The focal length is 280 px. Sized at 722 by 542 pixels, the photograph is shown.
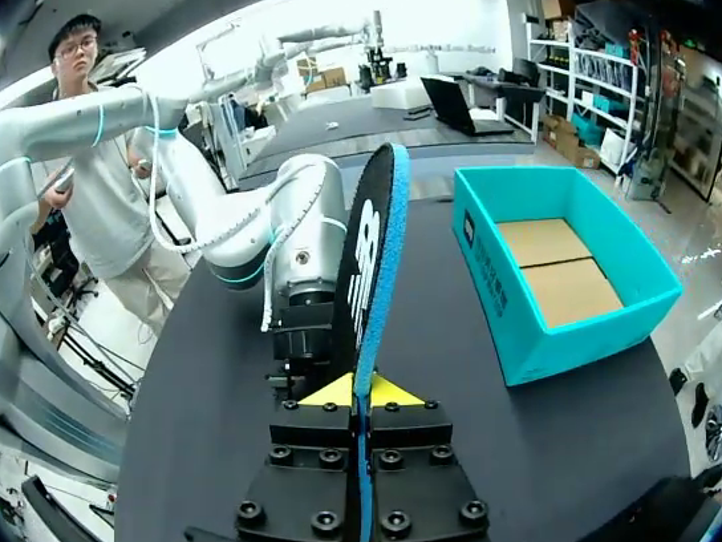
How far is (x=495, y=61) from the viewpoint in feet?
9.968

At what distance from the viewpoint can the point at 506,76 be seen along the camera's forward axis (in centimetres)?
245.5

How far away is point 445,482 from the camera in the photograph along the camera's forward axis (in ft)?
0.182

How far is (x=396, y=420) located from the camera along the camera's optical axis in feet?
0.254

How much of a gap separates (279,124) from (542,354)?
14.193 feet

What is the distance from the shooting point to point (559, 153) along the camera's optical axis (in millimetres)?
2586

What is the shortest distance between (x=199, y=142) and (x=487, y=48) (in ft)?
12.096

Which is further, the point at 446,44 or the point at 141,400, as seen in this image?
the point at 446,44

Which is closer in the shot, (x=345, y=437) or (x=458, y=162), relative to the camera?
(x=345, y=437)

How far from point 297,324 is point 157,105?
50.0cm

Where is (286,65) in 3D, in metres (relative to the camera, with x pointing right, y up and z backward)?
(-0.514, 1.400, -1.479)

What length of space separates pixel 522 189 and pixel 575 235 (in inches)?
6.66

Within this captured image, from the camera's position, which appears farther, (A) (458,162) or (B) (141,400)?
(A) (458,162)

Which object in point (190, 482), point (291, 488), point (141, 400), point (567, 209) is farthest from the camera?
point (567, 209)

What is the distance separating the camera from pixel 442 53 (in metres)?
3.081

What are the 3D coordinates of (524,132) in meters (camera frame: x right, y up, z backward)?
(2.186, 1.861, -2.929)

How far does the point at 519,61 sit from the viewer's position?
2.747 meters

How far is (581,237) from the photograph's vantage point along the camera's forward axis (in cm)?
46.9

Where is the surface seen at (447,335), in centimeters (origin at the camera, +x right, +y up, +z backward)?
(13.1, -9.7, -40.1)

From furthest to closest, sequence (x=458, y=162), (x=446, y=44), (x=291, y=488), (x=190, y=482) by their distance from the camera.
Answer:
(x=446, y=44), (x=458, y=162), (x=190, y=482), (x=291, y=488)

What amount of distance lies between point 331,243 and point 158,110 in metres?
0.460

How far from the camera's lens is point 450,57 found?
3.113 metres

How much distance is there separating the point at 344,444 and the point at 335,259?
0.842ft
